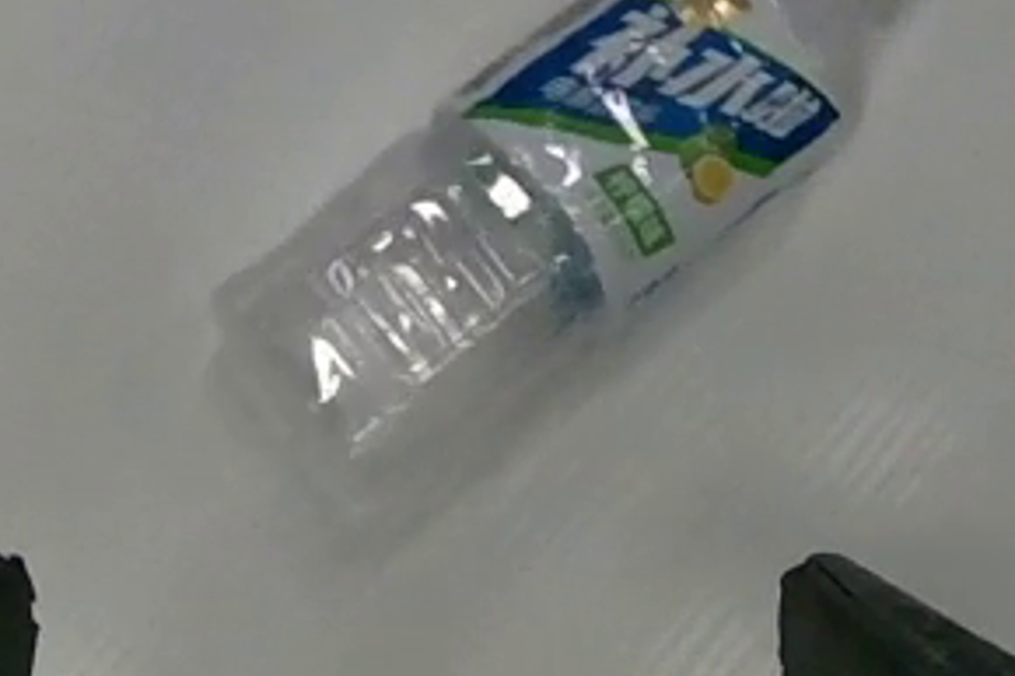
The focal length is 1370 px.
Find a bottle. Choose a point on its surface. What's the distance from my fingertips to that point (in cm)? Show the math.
Where the fingertips would meet: pixel (403, 571), depth ≈ 14.9 cm
Bottle: pixel (572, 176), depth ≈ 29.3 cm
Ahead = object depth - fingertip depth = 29.3 - 14.9 = 14.4 cm
Right of the fingertips ≈ 3.0 cm
Down from the fingertips ≈ -6.9 cm
Straight-line distance = √(ahead² + right² + down²) = √(14.4² + 3.0² + (-6.9)²) = 16.2 cm
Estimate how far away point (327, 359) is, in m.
0.294
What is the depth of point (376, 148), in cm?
35.7
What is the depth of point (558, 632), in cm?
34.4
